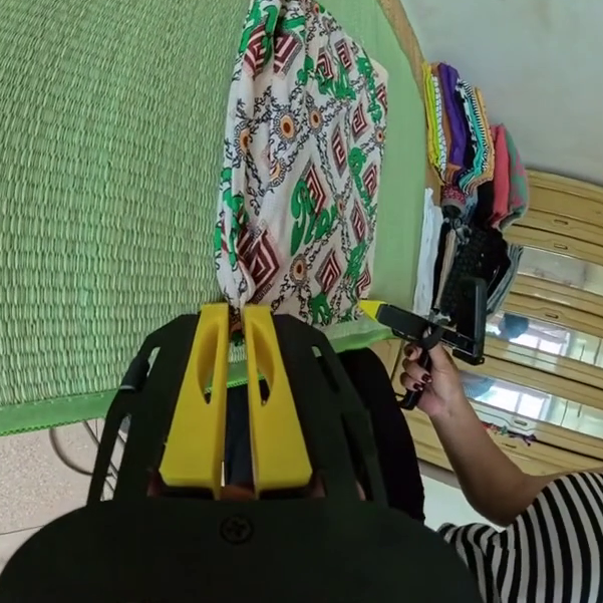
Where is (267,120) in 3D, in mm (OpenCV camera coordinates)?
(-20, -142, 197)

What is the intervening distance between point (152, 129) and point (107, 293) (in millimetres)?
100

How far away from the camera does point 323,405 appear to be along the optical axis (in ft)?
0.265

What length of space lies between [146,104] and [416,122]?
32.18 inches

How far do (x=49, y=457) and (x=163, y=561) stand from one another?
0.891 meters

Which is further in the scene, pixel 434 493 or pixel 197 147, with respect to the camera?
pixel 434 493

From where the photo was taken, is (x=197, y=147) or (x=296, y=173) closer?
(x=197, y=147)

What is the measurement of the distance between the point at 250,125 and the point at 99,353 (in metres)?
0.187

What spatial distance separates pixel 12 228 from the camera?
0.264ft

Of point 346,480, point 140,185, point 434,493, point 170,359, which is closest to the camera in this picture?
point 346,480

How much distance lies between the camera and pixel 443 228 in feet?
3.927

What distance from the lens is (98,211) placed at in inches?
4.58

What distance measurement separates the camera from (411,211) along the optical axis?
27.30 inches

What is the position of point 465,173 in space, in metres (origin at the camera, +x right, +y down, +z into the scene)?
(0.621, -0.465, 0.914)

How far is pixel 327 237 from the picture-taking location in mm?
289

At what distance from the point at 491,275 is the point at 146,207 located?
1.293 metres

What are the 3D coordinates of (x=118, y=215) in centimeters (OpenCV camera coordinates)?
(-9.5, -4.8, 12.6)

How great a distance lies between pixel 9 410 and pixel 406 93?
2.888ft

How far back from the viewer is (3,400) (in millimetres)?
79

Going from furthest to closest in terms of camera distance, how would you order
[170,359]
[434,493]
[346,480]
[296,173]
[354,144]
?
[434,493], [354,144], [296,173], [170,359], [346,480]

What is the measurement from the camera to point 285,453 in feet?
0.216

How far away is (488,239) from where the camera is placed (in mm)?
1092

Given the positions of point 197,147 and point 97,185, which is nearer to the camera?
point 97,185
